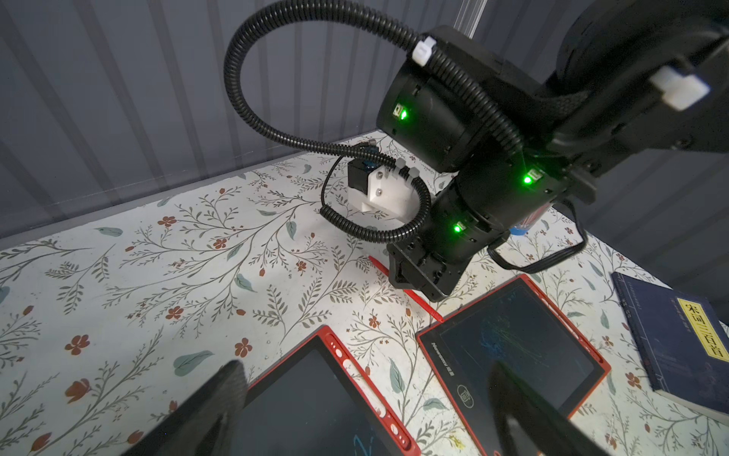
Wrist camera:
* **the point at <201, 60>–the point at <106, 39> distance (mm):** 85
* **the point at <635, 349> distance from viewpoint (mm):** 358
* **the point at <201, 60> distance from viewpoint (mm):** 319
